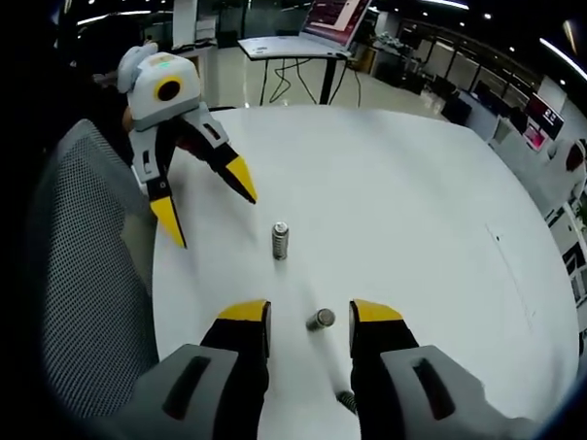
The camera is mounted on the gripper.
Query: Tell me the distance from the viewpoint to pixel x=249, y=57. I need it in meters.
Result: 0.344
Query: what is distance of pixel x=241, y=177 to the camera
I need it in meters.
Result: 0.192
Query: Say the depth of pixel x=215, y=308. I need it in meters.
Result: 0.187
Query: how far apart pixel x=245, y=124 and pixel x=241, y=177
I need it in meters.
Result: 0.265
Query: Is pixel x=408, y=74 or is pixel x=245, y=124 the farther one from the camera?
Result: pixel x=408, y=74
